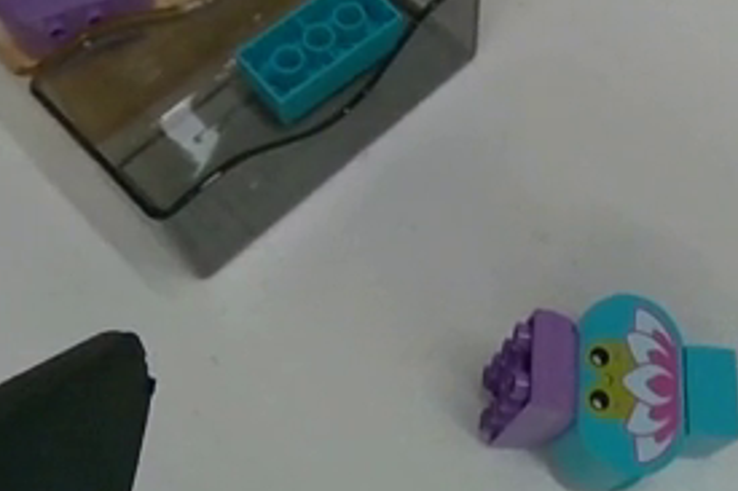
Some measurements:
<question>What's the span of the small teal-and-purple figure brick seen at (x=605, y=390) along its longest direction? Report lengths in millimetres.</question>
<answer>90 mm</answer>
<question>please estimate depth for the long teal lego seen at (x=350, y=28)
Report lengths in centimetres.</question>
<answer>43.7 cm</answer>
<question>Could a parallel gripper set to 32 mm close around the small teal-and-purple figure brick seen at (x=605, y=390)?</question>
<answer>Nope</answer>
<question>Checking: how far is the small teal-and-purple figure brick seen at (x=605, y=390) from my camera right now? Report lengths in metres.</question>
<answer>0.352 m</answer>
